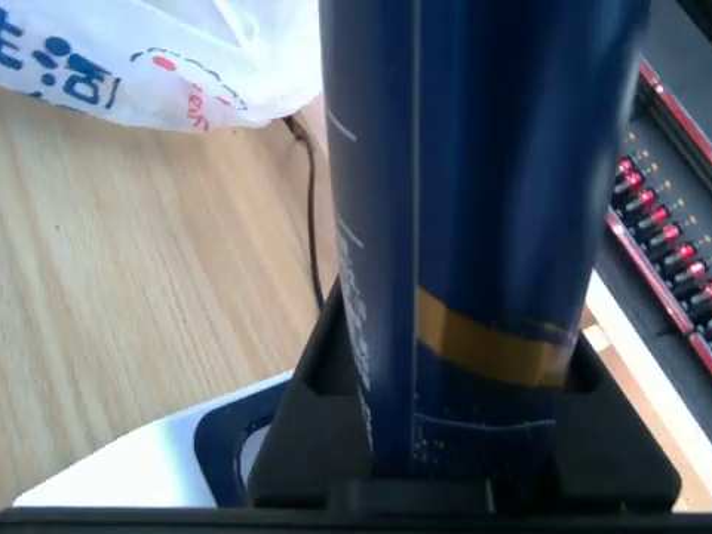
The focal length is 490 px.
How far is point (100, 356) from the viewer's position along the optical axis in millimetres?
176

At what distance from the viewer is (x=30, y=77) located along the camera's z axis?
8.25 inches

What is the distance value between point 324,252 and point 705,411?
6.039ft

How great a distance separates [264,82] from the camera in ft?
0.89

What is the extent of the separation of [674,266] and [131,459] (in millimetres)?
1845

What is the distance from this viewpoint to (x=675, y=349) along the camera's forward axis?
165.8 centimetres

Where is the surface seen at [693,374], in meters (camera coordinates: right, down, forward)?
(1.212, 0.387, 1.625)

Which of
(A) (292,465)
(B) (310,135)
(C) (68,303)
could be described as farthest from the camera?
(B) (310,135)

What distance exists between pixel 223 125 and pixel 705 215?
181.3 centimetres

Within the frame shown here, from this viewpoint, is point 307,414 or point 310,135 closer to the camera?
point 307,414

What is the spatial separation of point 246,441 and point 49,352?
0.07m

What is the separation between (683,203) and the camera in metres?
1.60

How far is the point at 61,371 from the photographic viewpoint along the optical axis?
0.532 ft

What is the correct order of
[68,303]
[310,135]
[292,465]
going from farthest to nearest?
1. [310,135]
2. [68,303]
3. [292,465]

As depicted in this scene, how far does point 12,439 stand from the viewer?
0.461 ft

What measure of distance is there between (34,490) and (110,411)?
0.03 meters

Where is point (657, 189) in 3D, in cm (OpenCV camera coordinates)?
(108.1, -27.9, 163.5)

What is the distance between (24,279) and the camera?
6.72 inches

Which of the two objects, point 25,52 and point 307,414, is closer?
point 307,414

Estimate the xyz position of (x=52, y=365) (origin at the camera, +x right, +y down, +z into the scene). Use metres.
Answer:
(-0.095, 0.031, 0.161)

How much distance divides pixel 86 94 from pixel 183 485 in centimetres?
18.2

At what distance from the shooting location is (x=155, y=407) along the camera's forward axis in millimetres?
182
